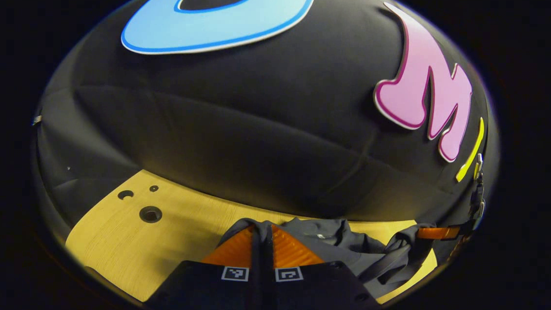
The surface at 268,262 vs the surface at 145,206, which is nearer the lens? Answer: surface at 268,262
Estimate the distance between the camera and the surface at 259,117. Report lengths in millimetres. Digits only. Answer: 186
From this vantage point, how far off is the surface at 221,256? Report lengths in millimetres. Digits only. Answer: 74
